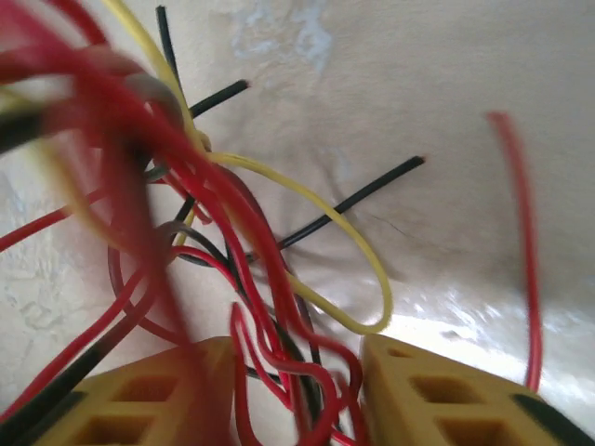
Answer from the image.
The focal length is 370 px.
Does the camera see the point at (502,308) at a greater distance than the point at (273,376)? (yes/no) No
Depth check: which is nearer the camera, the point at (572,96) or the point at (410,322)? The point at (572,96)
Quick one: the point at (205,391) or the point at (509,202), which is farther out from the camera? The point at (509,202)
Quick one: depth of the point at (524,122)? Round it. 10 cm
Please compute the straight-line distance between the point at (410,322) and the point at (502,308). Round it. 3 cm
